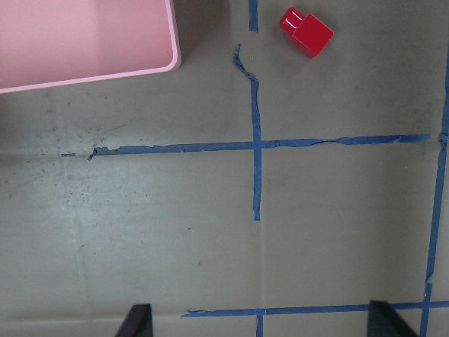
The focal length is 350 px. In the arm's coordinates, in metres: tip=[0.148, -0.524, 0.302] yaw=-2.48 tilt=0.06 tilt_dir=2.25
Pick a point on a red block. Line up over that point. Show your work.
Red block: at (310, 34)
Spot straight below the gripper: (241, 187)
Error right in the picture ≈ 0.080 m
Error up in the picture ≈ 0.177 m
Picture right, in the arm's axes = (cos(yaw), sin(yaw)) = (cos(-2.48), sin(-2.48)) = (-0.789, -0.614)
Picture up, in the arm's axes = (-sin(yaw), cos(yaw)) = (0.614, -0.789)
Move = error right × picture right + error up × picture up = 0.080 × (-0.789, -0.614) + 0.177 × (0.614, -0.789) = (0.046, -0.189) m
Goal = tip + move = (0.148, -0.524) + (0.046, -0.189) = (0.194, -0.713) m
Length of the move = √(0.046² + (-0.189)²) = 0.195 m
Lined up already (within 0.02 m)? 0.195 ≥ 0.02, so no
